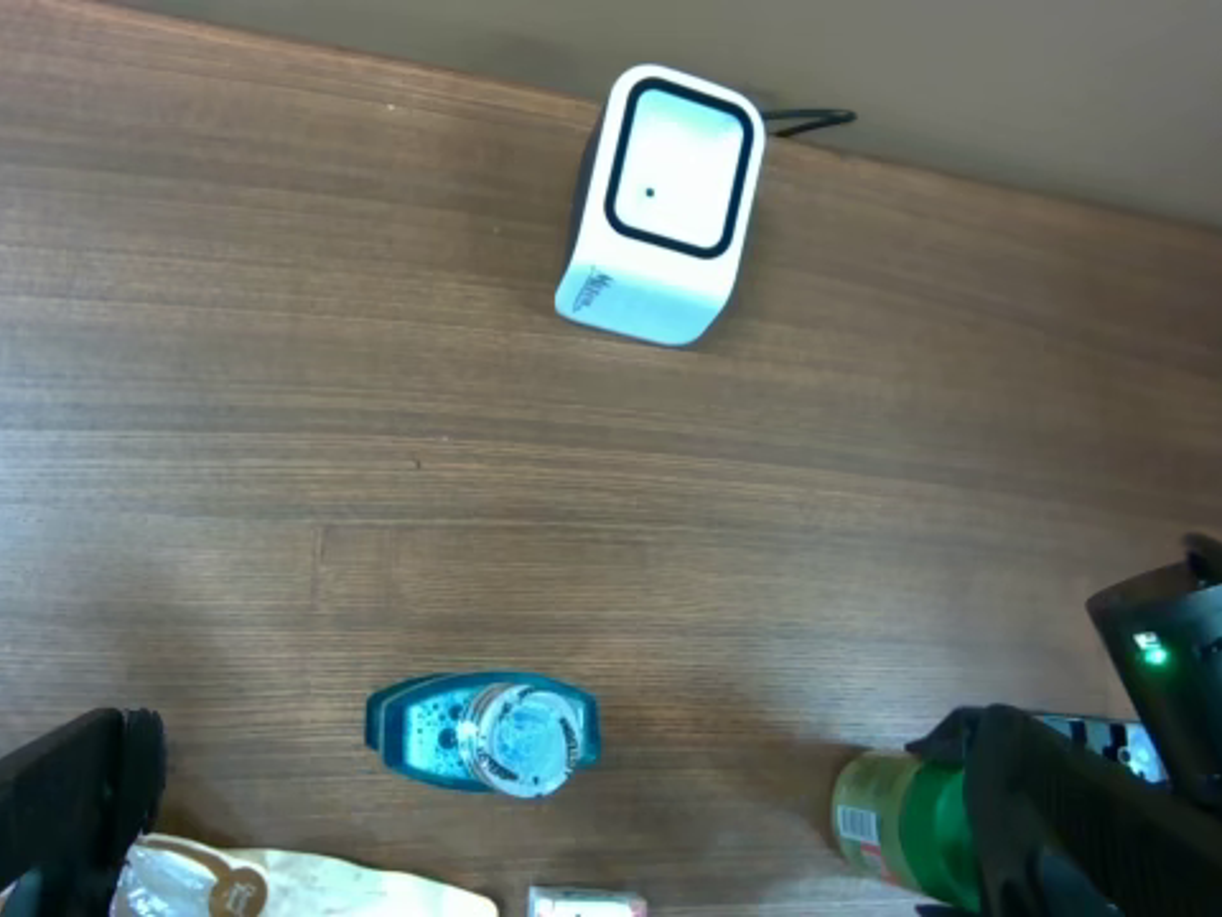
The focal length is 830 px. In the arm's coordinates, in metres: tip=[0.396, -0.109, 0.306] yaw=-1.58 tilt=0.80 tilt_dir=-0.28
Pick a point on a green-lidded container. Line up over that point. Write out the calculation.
Green-lidded container: pixel (902, 836)
Going straight down, the gripper lands at: (371, 727)
Gap right in the image ≈ 0.225 m
Gap up in the image ≈ -0.045 m
Image right, in the arm's axes = (cos(yaw), sin(yaw)) = (cos(-1.58), sin(-1.58)) = (-0.009, -1.000)
Image up, in the arm's axes = (-sin(yaw), cos(yaw)) = (1.000, -0.009)
Move = gap right · image right + gap up · image up = 0.225 · (-0.009, -1.000) + (-0.045) · (1.000, -0.009) = (-0.047, -0.225) m
Target = tip + move = (0.396, -0.109) + (-0.047, -0.225) = (0.349, -0.334) m
Distance to move = √((-0.047)² + (-0.225)²) = 0.230 m
Lined up before moving (within 0.02 m)? 0.230 ≥ 0.02, so no
